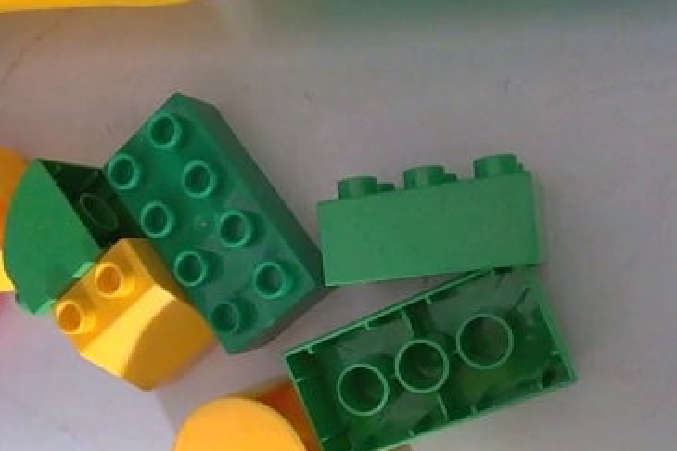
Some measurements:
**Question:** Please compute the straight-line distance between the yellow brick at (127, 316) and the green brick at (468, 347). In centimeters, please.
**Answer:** Looks like 8.8 cm.

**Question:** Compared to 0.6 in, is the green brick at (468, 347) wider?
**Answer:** Yes

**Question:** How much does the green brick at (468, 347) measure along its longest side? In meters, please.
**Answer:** I make the green brick at (468, 347) about 0.063 m.

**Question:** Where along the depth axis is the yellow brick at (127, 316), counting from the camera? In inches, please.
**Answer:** 7.4 in, roughly.

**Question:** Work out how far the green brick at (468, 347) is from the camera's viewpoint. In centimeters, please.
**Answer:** Its depth is about 16.9 cm.

